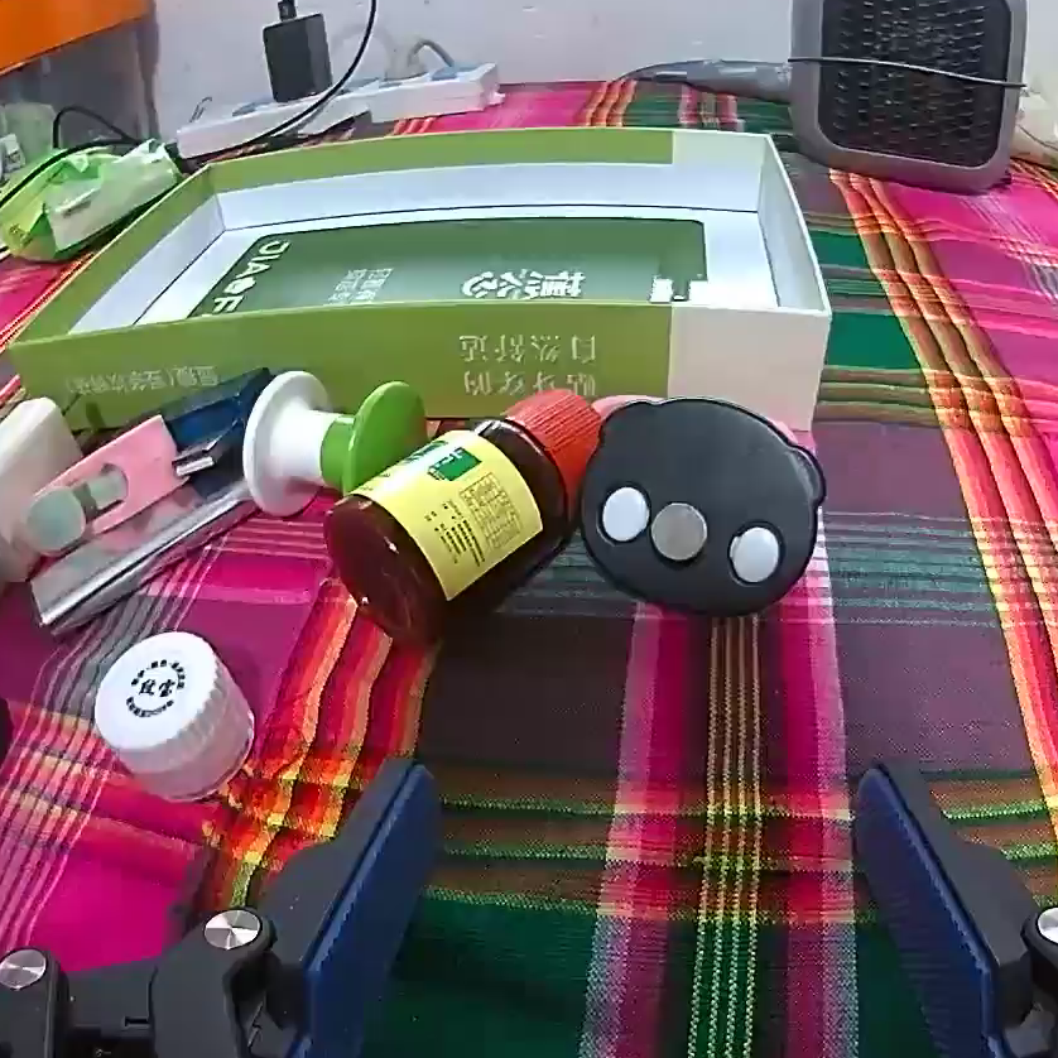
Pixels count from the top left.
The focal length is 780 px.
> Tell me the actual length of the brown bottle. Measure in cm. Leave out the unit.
5.7
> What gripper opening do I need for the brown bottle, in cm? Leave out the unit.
3.1
